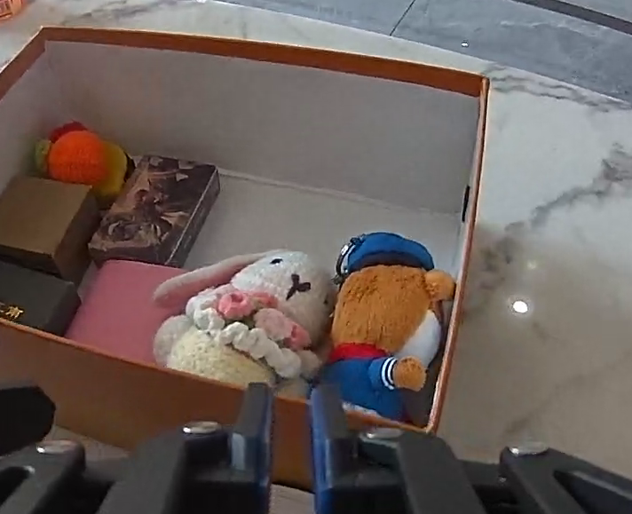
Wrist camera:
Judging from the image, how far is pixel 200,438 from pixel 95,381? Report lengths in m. 0.190 metres.
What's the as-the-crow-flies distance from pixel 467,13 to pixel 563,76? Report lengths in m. 0.274 metres.
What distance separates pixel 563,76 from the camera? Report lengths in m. 1.202 metres.
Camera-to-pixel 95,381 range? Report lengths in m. 0.268 metres.
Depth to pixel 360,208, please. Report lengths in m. 0.443 metres.
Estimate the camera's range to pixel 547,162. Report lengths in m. 0.473 metres.
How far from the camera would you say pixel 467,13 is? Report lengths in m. 1.345 metres.
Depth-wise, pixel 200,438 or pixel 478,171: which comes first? Pixel 200,438.
